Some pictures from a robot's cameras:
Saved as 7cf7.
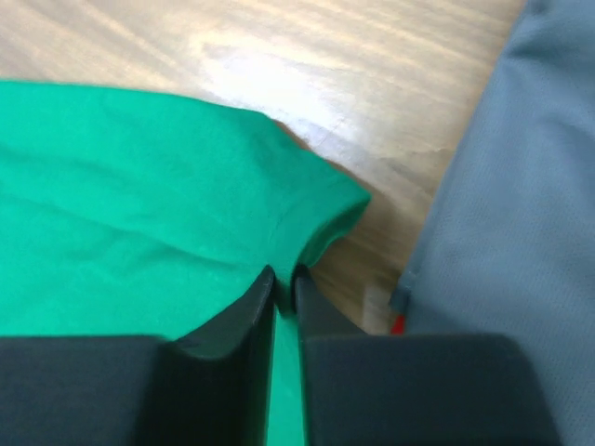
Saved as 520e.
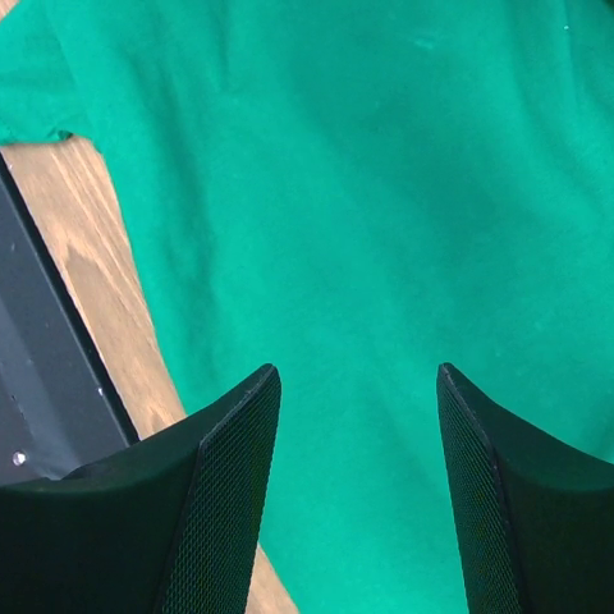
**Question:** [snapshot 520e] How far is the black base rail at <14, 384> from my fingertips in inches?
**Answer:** approx. 10.8 in

